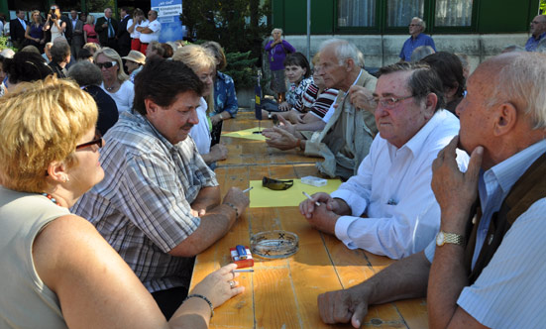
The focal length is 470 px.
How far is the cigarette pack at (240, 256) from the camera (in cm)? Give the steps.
Edge pixels: (230, 256), (252, 256)
Real size ≈ 9.1 cm
Apparent size = 252 - 230 = 22 px
Distance from the camera = focal length * real size / apparent size = 470 * 9.1 / 22 = 194.4 cm
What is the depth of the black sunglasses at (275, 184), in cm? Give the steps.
Edge pixels: (261, 182), (292, 185)
Real size ≈ 19.5 cm
Apparent size = sqrt((292 - 261)^2 + (185 - 182)^2) = 31 px
Distance from the camera = focal length * real size / apparent size = 470 * 19.5 / 31 = 295.6 cm
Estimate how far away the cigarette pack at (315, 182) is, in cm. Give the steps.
Edge pixels: (300, 178), (327, 184)
Real size ≈ 17.5 cm
Apparent size = sqrt((327 - 300)^2 + (184 - 178)^2) = 28 px
Distance from the camera = focal length * real size / apparent size = 470 * 17.5 / 28 = 293.8 cm
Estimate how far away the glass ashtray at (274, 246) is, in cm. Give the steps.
Edge pixels: (250, 244), (298, 244)
Real size ≈ 21.4 cm
Apparent size = 298 - 250 = 48 px
Distance from the camera = focal length * real size / apparent size = 470 * 21.4 / 48 = 209.5 cm
